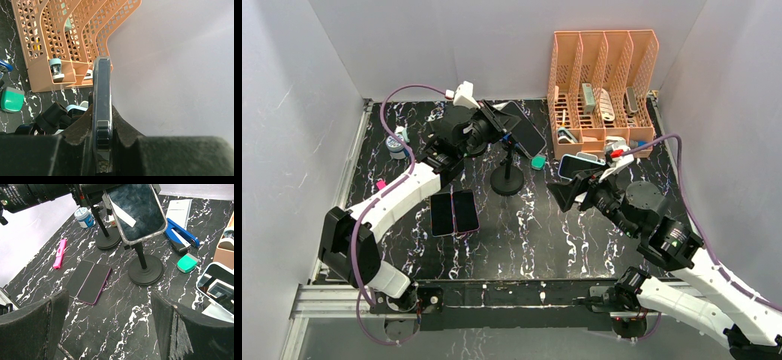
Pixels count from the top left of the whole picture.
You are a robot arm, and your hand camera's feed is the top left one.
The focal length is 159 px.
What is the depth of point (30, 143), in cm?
3.3
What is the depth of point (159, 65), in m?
0.67
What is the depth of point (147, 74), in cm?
69.6
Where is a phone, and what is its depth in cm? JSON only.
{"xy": [102, 84], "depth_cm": 10.0}
